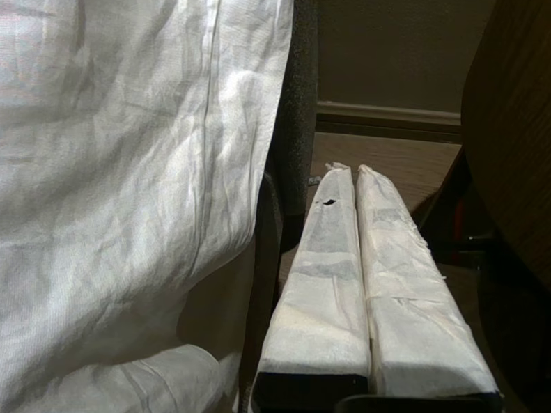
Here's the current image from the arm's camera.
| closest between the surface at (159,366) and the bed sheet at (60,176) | The bed sheet at (60,176) |
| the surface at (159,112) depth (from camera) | 0.197 meters |
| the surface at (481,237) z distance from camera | 0.754 meters |
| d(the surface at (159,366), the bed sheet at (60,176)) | 0.100 meters |
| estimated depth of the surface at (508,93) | 0.279 meters |
